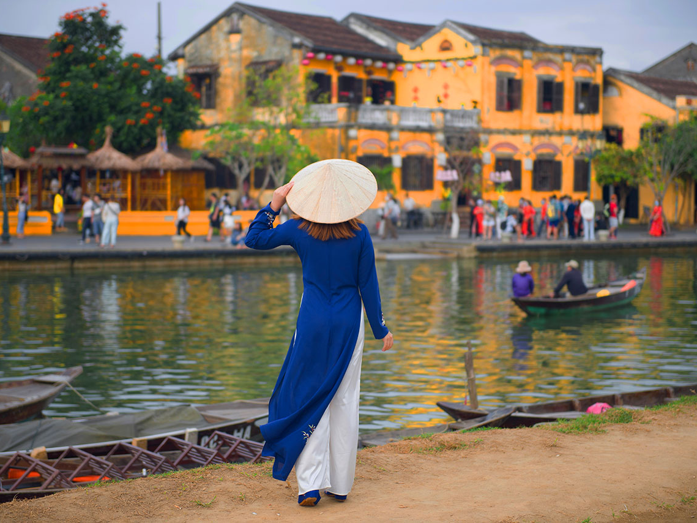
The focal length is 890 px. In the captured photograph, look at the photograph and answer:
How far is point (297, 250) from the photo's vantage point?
5749 millimetres

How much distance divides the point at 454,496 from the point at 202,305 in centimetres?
1510

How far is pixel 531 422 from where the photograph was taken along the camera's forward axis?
8425 millimetres

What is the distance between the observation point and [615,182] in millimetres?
44498

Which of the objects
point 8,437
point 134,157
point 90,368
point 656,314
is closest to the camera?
point 8,437

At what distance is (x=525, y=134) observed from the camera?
140ft

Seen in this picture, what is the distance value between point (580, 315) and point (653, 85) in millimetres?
31019

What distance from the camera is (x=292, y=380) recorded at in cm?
546

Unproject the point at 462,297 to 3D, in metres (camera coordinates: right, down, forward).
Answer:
(2.76, 0.88, 21.40)

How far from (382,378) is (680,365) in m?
4.75

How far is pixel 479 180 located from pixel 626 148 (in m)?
10.3

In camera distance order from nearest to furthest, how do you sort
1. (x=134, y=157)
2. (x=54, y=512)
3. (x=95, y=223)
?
(x=54, y=512), (x=95, y=223), (x=134, y=157)

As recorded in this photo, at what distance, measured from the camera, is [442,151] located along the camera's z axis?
131ft

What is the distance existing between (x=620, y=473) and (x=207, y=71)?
37.9 meters

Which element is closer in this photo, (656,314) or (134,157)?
(656,314)

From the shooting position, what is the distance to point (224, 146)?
117 feet

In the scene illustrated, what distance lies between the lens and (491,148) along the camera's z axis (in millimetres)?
41702

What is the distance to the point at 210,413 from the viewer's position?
367 inches

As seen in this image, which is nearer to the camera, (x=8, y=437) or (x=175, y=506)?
(x=175, y=506)

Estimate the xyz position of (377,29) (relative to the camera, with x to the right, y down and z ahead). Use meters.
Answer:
(1.46, -11.52, 43.99)

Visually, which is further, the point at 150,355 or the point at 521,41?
the point at 521,41

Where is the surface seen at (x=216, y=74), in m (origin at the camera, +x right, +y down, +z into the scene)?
(-6.20, -8.77, 41.67)

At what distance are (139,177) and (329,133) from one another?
8123mm
